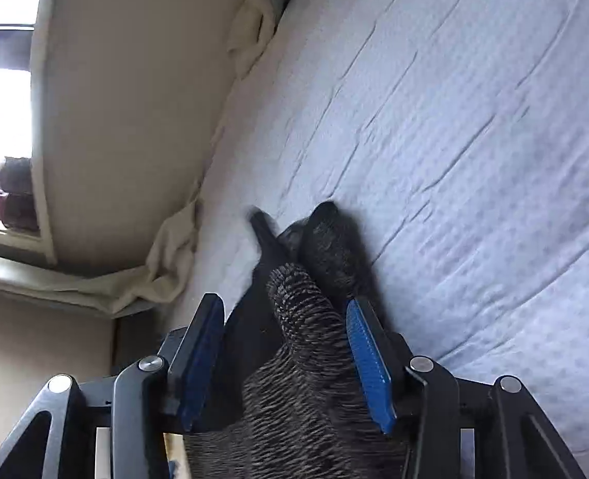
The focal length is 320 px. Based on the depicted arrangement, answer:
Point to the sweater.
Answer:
(311, 413)

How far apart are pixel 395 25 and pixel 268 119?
264 mm

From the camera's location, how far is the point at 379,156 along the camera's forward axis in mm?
202

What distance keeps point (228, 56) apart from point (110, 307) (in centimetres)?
93.5

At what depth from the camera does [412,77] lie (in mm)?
173

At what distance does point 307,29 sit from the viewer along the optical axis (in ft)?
1.130

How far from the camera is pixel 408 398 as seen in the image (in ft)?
0.222

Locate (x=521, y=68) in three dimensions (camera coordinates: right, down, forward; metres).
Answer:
(0.105, -0.076, 0.102)

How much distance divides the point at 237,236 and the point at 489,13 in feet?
1.441

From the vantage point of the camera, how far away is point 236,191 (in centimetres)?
53.3

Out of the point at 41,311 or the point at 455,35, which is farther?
the point at 41,311

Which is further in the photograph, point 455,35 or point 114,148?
point 114,148

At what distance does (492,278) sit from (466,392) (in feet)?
0.237

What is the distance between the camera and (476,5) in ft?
0.394

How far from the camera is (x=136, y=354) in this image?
1.178 m

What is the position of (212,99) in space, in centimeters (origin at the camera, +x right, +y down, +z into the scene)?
(-21.4, -36.3, 75.6)

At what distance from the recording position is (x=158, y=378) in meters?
0.069

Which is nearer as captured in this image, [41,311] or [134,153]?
[134,153]
